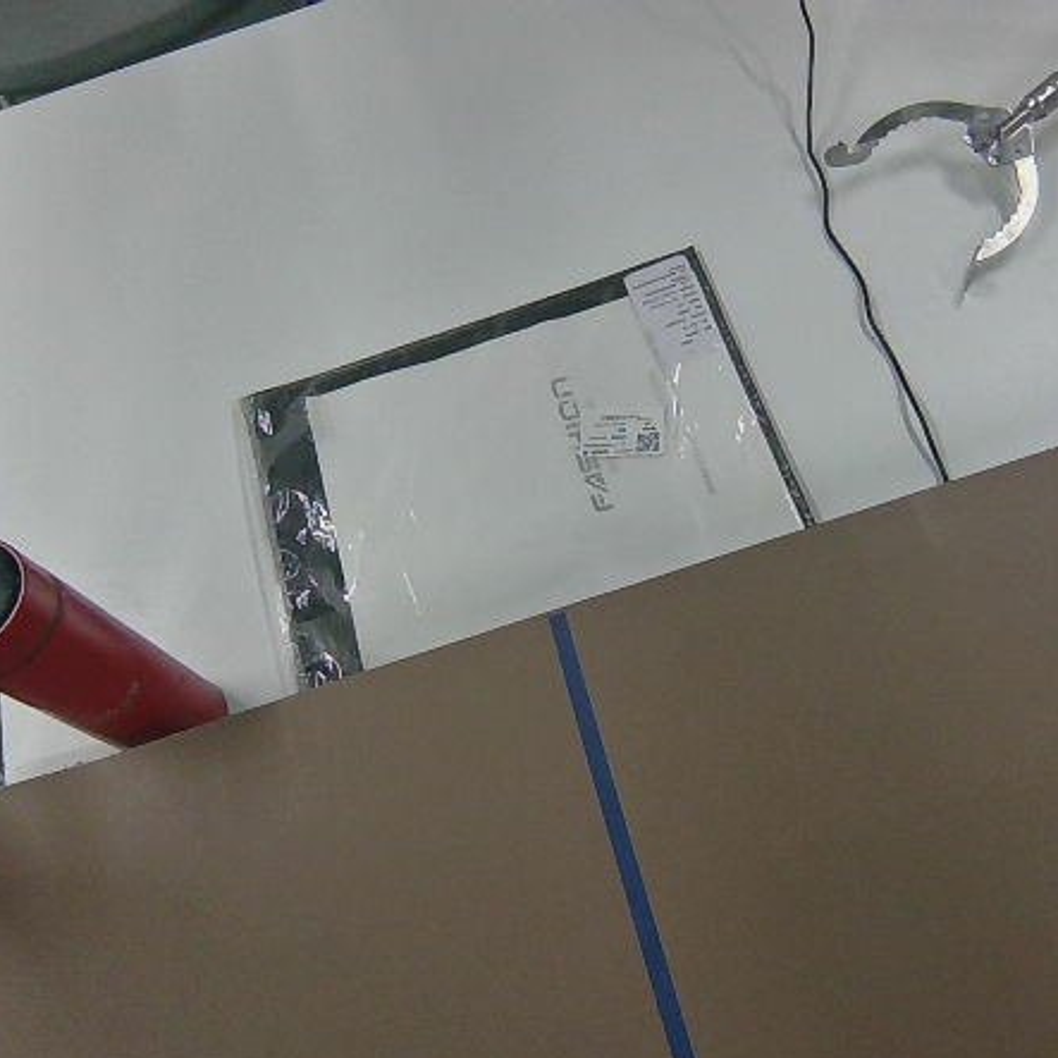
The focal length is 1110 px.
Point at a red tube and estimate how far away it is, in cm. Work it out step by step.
Location: (60, 667)
Edges: (29, 706), (96, 608)
Span in pixels = sqrt((96 - 29)**2 + (706 - 608)**2) = 119 px
Real span ~ 5.9 cm
Distance = focal length * real span / span in pixels = 1110 * 5.9 / 119 = 55.0 cm
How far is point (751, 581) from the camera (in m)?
0.613
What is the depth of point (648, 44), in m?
0.932
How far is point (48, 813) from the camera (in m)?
0.608
